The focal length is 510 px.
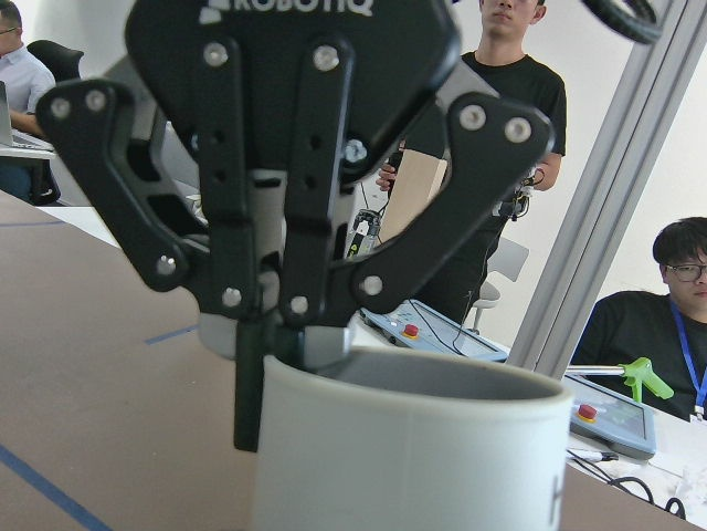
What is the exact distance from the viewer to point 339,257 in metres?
0.135

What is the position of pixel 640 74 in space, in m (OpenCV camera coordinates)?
(0.280, -0.185, 0.500)

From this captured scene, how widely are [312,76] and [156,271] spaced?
0.063 meters

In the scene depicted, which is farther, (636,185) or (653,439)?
(653,439)

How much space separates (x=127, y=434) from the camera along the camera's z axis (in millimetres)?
432

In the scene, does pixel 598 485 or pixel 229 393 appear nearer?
pixel 229 393

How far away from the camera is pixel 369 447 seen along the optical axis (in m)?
0.102

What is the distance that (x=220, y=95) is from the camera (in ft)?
0.385

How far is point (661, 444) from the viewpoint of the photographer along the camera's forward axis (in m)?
0.987

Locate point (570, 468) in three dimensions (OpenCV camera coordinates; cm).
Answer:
(25.1, 23.8, 59.4)

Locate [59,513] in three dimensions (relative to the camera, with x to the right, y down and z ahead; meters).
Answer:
(-0.197, 0.166, 0.338)

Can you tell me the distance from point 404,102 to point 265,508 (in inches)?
3.84

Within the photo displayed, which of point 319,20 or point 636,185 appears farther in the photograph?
point 636,185

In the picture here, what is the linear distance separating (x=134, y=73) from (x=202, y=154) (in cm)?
3.0

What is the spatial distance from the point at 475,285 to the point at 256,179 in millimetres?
1561

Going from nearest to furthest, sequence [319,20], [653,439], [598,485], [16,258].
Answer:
[319,20] < [598,485] < [16,258] < [653,439]

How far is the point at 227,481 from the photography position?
0.412 metres

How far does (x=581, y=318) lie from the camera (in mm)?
548

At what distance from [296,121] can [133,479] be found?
367 millimetres

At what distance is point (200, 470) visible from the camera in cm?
41.6

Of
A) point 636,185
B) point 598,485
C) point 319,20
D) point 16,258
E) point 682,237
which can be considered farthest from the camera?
point 682,237

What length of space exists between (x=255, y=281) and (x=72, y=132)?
0.190ft

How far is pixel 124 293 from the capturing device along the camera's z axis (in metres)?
0.694
